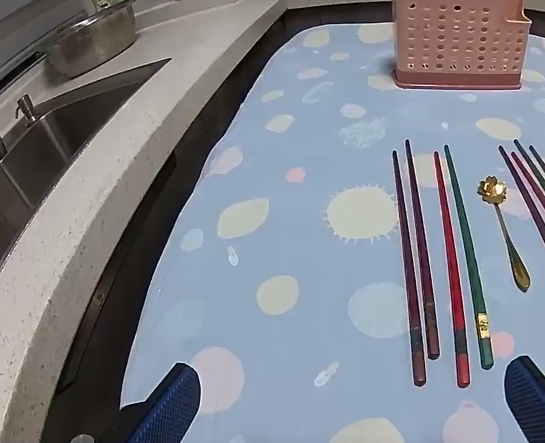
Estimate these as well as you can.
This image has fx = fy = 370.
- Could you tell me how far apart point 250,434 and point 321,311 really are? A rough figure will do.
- 10 centimeters
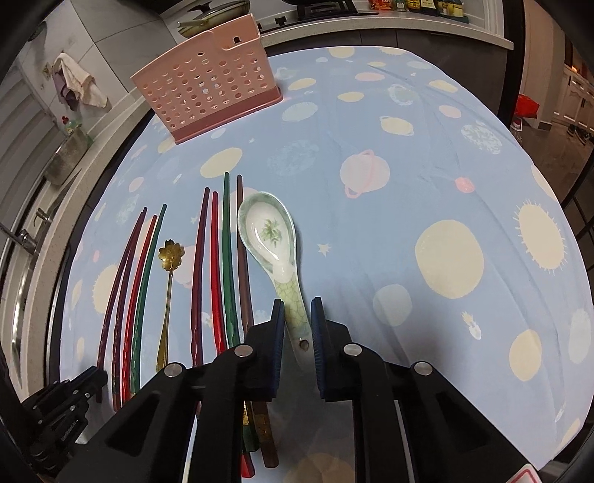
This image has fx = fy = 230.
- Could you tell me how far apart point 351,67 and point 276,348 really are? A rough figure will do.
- 42 centimeters
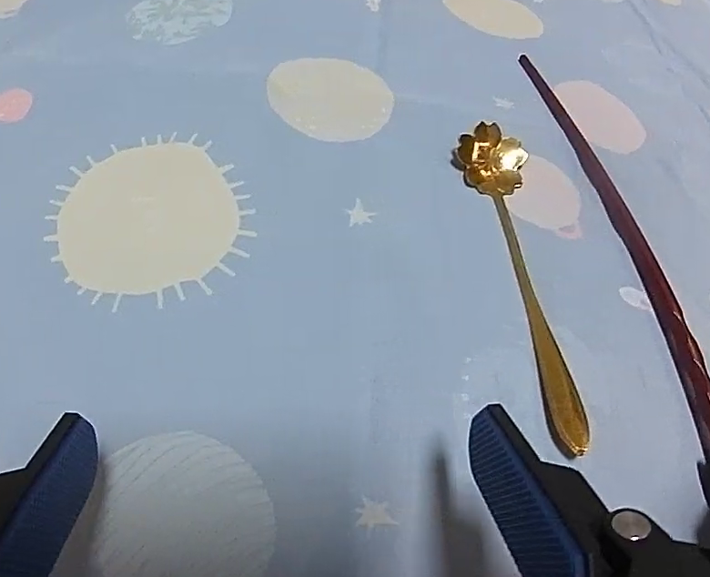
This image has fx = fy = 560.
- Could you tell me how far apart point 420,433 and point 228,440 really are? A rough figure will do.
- 5 centimeters
